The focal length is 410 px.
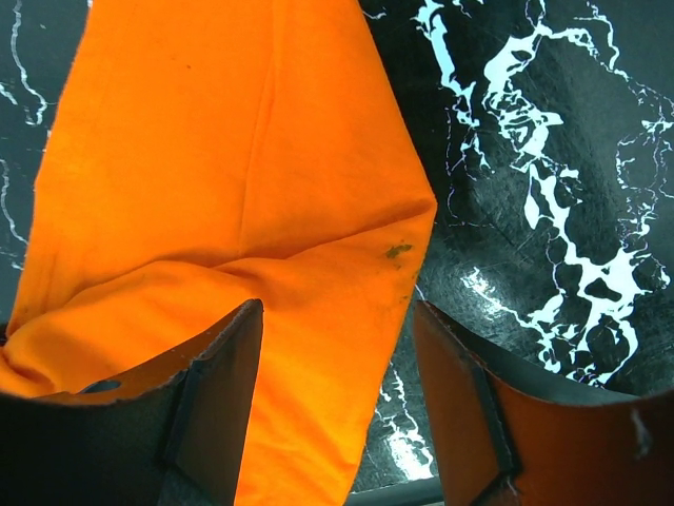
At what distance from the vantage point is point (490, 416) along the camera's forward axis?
0.076 metres

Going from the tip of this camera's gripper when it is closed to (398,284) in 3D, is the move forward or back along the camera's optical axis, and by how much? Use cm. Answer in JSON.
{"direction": "forward", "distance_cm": 5.3}

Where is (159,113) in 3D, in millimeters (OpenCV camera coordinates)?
(-92, -73, 207)

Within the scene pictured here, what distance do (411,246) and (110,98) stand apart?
170mm

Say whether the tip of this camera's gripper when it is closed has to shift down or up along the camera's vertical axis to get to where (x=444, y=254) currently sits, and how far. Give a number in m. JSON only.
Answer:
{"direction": "up", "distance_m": 0.021}

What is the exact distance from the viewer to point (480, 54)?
178 mm

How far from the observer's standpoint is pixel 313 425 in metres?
0.246

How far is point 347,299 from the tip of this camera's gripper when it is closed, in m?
0.053

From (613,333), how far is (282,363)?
6.81 inches

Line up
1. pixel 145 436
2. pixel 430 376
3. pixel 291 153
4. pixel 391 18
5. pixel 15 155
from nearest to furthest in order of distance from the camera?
1. pixel 145 436
2. pixel 430 376
3. pixel 391 18
4. pixel 291 153
5. pixel 15 155

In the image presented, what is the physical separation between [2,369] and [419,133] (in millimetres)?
250

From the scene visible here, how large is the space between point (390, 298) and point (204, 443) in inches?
5.06

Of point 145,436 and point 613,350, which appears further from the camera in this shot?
point 613,350

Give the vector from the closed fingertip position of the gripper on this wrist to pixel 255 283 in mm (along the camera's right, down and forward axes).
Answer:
(-42, -7, 59)

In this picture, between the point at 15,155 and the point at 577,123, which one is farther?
the point at 15,155

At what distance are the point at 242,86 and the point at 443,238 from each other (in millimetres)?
123

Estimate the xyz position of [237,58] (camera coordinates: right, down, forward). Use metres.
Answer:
(-0.049, -0.093, 0.193)

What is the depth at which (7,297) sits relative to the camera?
0.267 m

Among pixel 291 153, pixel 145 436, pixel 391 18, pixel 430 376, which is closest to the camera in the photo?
pixel 145 436

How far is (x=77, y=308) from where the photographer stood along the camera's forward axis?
0.723ft

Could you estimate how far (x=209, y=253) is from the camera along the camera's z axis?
0.227 m

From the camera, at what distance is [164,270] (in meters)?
0.216

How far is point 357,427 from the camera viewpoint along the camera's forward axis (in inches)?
9.42

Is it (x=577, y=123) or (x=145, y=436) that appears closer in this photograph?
(x=145, y=436)

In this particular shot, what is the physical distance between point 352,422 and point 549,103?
192 millimetres

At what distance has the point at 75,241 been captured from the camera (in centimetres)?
24.0

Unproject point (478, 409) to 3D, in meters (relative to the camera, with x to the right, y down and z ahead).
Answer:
(0.027, 0.030, 0.081)
